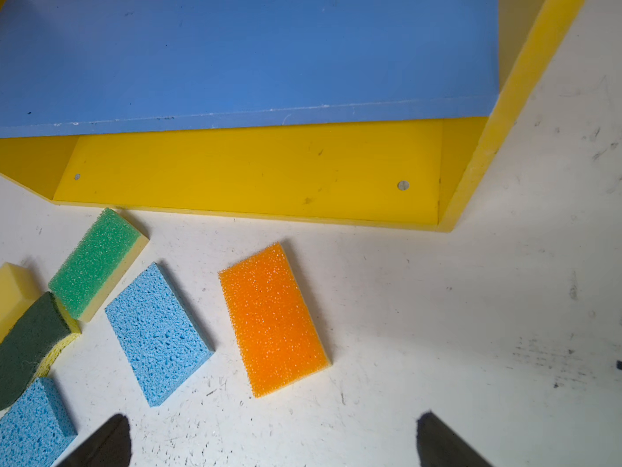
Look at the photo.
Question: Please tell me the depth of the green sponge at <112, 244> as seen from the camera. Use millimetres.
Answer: 347 millimetres.

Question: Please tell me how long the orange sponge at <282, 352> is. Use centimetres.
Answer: 11.3 centimetres.

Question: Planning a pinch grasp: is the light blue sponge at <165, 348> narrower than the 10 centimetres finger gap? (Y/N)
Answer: Y.

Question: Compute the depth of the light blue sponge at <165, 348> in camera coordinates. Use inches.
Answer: 11.5 inches.

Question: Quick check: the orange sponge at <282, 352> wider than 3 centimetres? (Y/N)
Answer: Y.

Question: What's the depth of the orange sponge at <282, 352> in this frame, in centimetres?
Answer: 25.3 centimetres.

